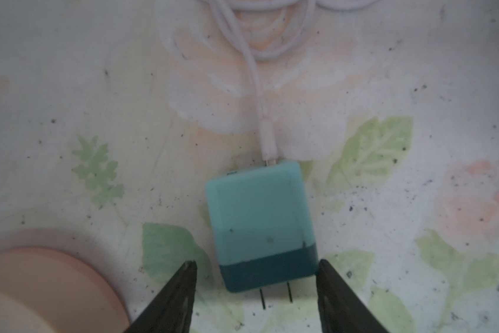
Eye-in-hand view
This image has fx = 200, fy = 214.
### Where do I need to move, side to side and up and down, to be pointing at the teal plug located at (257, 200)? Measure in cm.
0.1 to the left, 4.0 up

